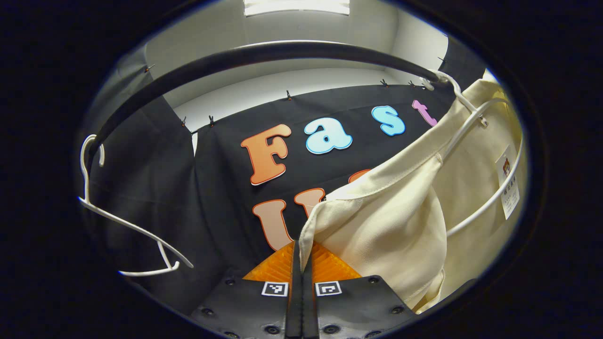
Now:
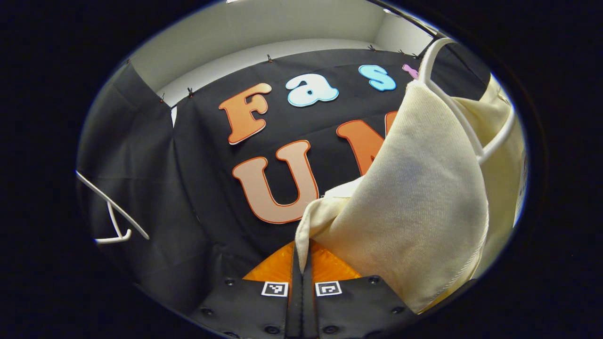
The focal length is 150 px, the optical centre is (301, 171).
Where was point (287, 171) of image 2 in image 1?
[303, 214]
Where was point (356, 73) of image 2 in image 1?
[369, 116]
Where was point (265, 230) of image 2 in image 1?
hidden
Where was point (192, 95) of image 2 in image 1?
[213, 125]
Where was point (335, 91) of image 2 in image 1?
[349, 138]
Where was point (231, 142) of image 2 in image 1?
[252, 183]
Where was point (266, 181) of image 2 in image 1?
[283, 220]
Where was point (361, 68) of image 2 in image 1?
[373, 111]
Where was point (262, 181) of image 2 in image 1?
[280, 220]
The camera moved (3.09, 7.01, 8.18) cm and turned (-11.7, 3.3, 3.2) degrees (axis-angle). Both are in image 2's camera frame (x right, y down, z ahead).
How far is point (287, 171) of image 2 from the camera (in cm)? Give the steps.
Same point in image 1: (303, 214)
Lens distortion: too large to triangulate
Estimated depth ≈ 56.0 cm
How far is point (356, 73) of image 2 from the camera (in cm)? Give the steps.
Same point in image 1: (369, 116)
Lens distortion: too large to triangulate
Estimated depth ≈ 56.8 cm
